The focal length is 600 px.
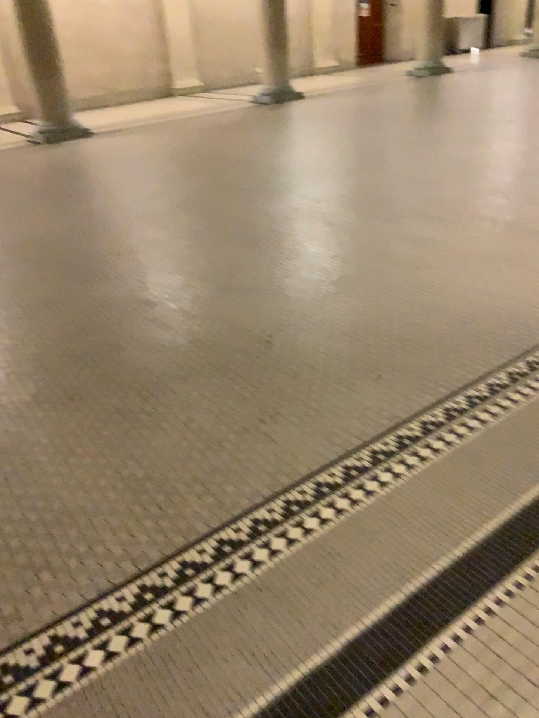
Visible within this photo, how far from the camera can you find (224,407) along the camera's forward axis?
2.37 metres

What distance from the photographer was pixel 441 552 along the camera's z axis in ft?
5.35

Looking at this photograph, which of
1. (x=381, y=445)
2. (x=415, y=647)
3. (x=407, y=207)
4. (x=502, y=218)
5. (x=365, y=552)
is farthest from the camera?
(x=407, y=207)

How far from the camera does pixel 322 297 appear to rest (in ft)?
10.5

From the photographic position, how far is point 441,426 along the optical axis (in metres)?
2.14

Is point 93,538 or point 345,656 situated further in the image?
point 93,538

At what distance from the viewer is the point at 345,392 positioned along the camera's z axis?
2371 mm

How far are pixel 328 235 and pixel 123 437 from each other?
2379 millimetres

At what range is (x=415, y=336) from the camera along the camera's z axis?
273cm

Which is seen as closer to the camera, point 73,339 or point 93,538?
point 93,538

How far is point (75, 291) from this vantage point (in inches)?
140

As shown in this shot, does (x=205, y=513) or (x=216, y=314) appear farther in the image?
(x=216, y=314)

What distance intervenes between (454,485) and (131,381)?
4.65ft

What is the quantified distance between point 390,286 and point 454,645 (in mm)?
2166

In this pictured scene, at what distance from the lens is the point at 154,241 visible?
426cm

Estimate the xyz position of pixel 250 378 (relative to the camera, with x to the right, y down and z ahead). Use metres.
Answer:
(-0.08, 0.12, 2.53)

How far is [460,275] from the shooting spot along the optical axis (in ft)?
11.0

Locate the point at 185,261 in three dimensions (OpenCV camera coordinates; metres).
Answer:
(-0.54, -0.59, 3.86)

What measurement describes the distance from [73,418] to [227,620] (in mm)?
1183

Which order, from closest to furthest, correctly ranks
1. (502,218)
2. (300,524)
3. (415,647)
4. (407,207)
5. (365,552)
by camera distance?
(415,647) → (365,552) → (300,524) → (502,218) → (407,207)

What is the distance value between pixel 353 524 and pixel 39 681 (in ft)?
2.98

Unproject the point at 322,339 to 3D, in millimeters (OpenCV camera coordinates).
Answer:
(254, -55, 2779)

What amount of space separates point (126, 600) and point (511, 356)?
1.80 m
